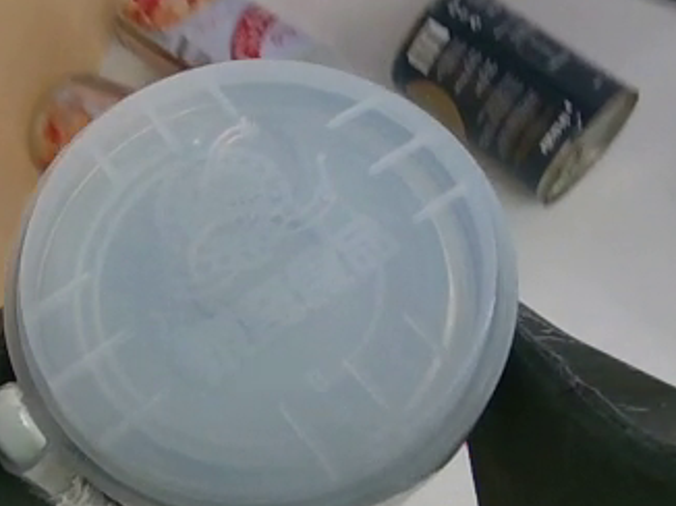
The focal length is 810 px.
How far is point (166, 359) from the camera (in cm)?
9.4
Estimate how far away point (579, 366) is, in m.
0.10
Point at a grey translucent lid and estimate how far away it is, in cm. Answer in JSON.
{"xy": [262, 287], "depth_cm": 9.8}
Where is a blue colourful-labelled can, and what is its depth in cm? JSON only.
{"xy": [488, 73], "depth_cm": 40.5}
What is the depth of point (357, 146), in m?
0.11
